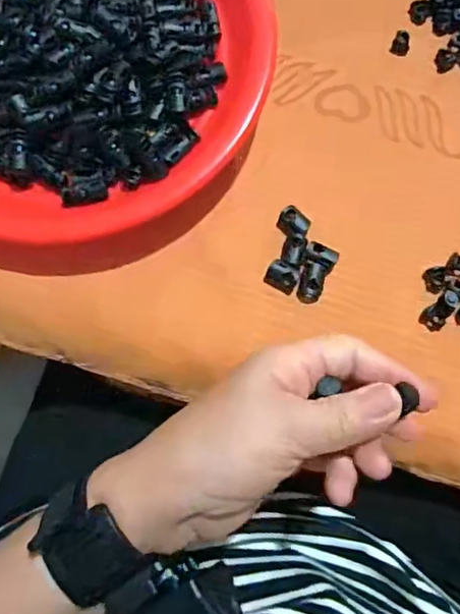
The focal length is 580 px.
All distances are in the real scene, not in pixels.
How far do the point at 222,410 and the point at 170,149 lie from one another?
166 millimetres

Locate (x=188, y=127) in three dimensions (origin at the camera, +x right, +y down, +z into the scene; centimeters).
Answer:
(-2.6, -11.2, 35.5)

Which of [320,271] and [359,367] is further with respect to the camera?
[320,271]

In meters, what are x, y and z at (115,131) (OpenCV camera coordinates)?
(-0.069, -0.106, 0.345)

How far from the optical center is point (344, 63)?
0.39 meters

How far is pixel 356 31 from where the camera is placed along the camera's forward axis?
39.4cm

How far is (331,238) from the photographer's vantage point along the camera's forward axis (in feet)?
1.20

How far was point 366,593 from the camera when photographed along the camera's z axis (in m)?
0.35

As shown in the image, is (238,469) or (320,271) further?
(320,271)

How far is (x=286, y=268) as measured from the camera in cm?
35.7

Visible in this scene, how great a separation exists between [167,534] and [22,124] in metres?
0.24

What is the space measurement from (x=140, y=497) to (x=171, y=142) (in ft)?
0.67

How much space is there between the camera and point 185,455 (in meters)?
0.26

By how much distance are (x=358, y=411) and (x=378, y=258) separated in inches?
4.93

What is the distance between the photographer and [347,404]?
276 millimetres

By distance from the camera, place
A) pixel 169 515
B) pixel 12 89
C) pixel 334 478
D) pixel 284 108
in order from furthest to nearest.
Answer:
pixel 284 108 → pixel 12 89 → pixel 334 478 → pixel 169 515

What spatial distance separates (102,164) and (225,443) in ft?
0.61

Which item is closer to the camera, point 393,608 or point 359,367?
point 359,367

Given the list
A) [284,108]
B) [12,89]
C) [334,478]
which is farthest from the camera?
[284,108]

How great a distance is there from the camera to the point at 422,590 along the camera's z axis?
358 millimetres

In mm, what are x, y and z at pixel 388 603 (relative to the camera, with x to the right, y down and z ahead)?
(89, 166, 349)

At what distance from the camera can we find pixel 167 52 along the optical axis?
348 mm

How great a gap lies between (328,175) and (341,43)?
99 millimetres
